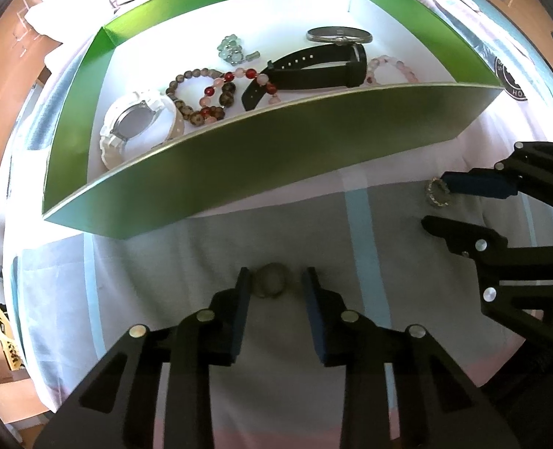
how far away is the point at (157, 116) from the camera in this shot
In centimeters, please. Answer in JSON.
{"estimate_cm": 14.5}
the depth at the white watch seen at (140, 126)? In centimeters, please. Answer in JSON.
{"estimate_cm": 13.6}
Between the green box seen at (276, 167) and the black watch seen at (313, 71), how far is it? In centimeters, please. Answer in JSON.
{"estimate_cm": 8.3}
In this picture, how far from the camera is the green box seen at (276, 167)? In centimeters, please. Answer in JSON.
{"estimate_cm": 10.6}
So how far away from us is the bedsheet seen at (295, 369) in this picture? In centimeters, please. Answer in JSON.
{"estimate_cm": 11.4}
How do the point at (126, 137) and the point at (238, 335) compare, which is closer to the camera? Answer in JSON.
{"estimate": "point at (238, 335)"}
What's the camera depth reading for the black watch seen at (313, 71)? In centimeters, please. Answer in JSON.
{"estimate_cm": 12.7}
